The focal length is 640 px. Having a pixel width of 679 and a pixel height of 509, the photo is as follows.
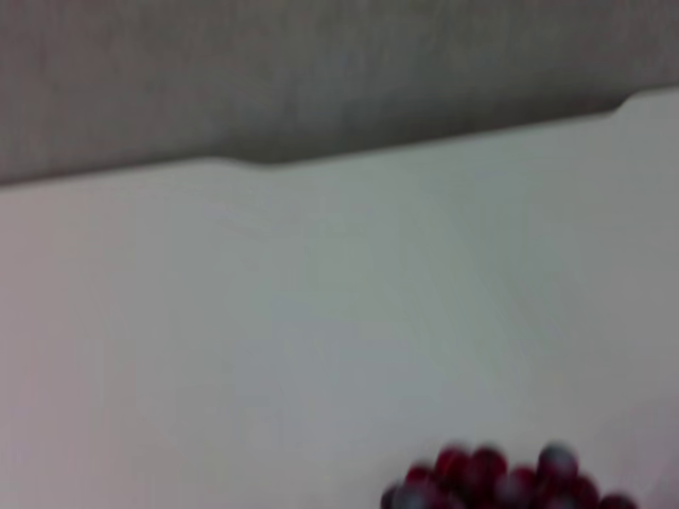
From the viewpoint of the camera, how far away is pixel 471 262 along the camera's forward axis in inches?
16.74

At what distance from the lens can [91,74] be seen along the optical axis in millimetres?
405

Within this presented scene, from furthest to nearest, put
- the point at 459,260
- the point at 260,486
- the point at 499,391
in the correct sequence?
the point at 459,260, the point at 499,391, the point at 260,486

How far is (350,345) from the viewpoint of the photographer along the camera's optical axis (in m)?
0.369

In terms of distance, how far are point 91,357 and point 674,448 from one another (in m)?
0.309

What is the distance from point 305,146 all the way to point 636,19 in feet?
1.013

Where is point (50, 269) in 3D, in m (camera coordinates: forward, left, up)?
(0.402, 0.174, -0.008)

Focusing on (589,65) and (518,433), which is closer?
(518,433)

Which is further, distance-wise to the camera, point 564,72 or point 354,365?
point 564,72

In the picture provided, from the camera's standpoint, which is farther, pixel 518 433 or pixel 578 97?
pixel 578 97

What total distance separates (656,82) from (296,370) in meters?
0.466

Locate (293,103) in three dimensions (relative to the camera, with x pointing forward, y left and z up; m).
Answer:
(0.464, 0.028, 0.111)

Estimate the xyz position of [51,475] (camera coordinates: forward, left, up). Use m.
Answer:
(0.305, 0.131, -0.102)

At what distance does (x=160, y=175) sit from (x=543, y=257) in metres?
0.272

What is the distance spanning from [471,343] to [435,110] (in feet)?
0.707

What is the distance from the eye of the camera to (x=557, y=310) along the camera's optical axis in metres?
0.397

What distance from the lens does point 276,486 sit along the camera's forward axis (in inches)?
12.02

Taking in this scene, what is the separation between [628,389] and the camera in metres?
0.356

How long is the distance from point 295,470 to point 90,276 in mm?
182

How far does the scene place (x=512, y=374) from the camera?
0.360 metres

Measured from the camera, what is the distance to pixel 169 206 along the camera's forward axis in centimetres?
44.6

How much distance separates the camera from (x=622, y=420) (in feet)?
1.120

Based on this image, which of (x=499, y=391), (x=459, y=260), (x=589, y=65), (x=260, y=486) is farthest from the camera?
(x=589, y=65)
